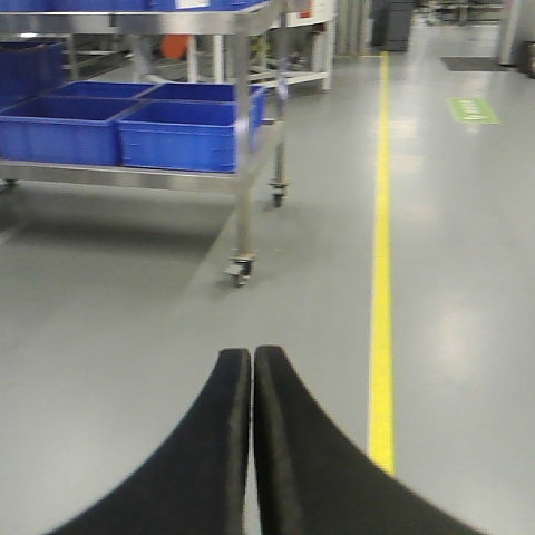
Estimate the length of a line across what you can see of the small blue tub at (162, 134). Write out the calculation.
Physical span ≈ 40.7 cm
Endpoints: (119, 133), (234, 138)
Apparent span = √((234 − 119)² + (138 − 133)²) = 115 px
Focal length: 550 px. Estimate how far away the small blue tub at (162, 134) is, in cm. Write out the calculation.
Distance from the camera = focal length × physical span ÷ apparent span = 550 × 40.7 ÷ 115 = 194.7 cm
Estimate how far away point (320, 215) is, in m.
2.486
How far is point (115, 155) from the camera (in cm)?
163.1
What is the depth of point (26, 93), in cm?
231.6
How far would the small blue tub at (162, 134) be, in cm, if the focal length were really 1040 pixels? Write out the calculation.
Distance from the camera = focal length × physical span ÷ apparent span = 1040 × 40.7 ÷ 115 = 368.1 cm
